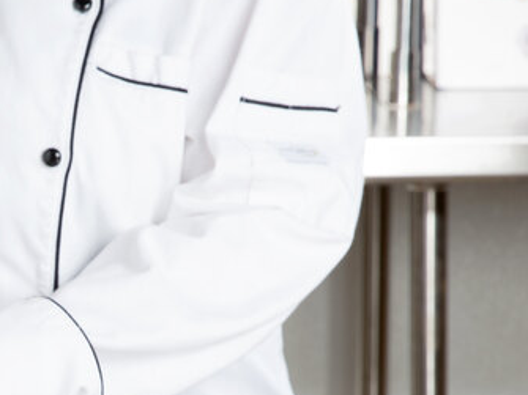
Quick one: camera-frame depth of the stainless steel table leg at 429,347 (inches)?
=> The camera is 99.2 in from the stainless steel table leg at 429,347.
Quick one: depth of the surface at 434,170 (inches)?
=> The camera is 91.2 in from the surface at 434,170.
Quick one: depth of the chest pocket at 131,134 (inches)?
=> The camera is 64.5 in from the chest pocket at 131,134.
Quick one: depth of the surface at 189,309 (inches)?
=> The camera is 62.3 in from the surface at 189,309.
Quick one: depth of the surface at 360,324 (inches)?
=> The camera is 112.6 in from the surface at 360,324.
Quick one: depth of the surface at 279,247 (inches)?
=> The camera is 63.0 in from the surface at 279,247.
